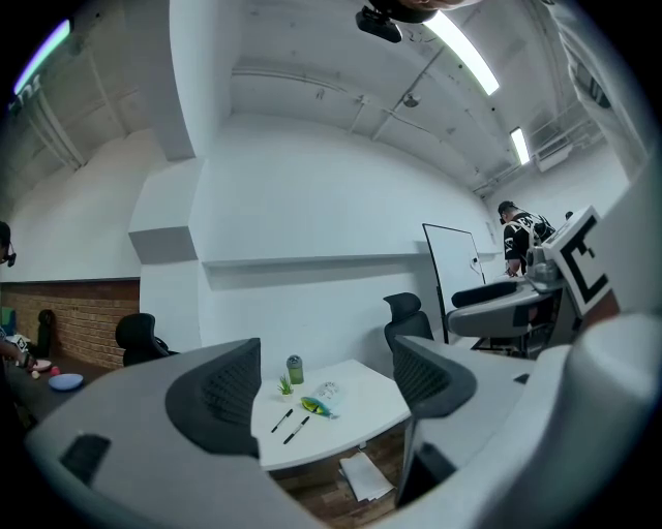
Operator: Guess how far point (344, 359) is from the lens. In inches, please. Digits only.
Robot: 40.0
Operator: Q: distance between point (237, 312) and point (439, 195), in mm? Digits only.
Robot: 2697
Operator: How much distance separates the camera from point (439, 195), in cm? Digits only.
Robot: 187.8
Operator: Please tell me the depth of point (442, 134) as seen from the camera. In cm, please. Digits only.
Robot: 153.0
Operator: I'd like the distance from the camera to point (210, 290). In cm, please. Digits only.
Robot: 83.4
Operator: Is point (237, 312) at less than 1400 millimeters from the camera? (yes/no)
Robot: yes
